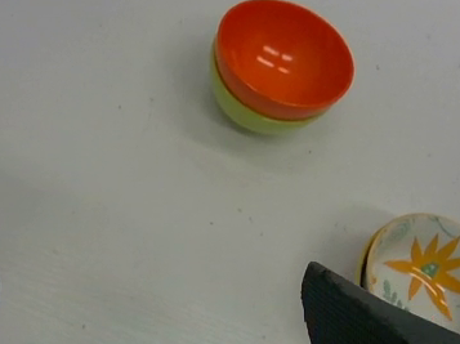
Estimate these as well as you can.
Q: Would the orange bowl located at [285, 63] make it through a 0.05 metres-wide passage?
A: no
Q: Let me know the depth of the yellow bowl located at [248, 119]. [m] A rough figure will do.
A: 0.40
